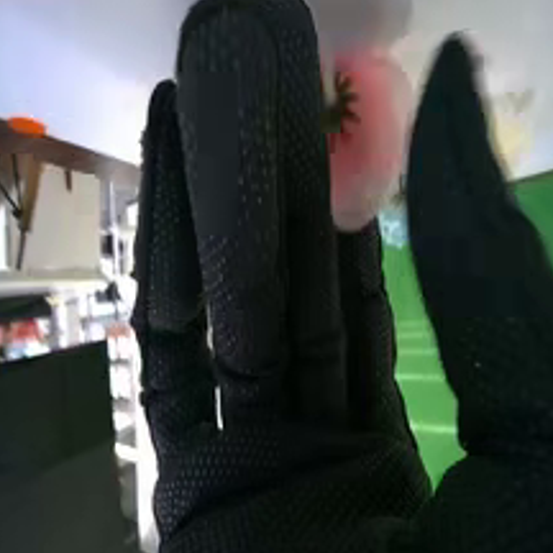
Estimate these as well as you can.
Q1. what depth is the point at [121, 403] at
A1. About 14.1 feet.

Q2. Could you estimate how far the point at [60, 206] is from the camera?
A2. Maybe 5.8 feet.

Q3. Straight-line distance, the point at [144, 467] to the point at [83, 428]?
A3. About 10.9 feet.

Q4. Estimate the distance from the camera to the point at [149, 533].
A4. Somewhere near 11.7 feet.

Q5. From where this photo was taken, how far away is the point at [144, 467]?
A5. I'd say 11.9 feet.

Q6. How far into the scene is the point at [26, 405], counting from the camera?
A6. The depth is 2.2 feet.

